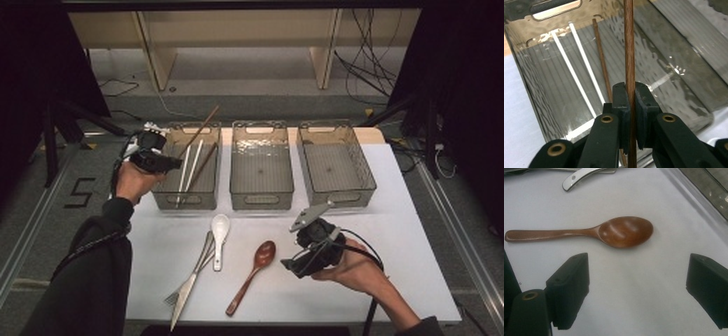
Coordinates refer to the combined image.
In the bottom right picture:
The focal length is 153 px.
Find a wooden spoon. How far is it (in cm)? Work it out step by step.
Position in the image: (623, 231)
Edges: (506, 232), (652, 232)
Size in pixels = 652 − 506 = 146 px
Real size ≈ 18.1 cm
Distance = focal length × real size / size in pixels = 153 × 18.1 / 146 = 19.0 cm
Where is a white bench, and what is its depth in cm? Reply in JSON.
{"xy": [685, 231], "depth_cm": 20.0}
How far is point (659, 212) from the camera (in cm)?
20.7
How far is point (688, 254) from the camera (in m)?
0.191
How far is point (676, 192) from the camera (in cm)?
21.6
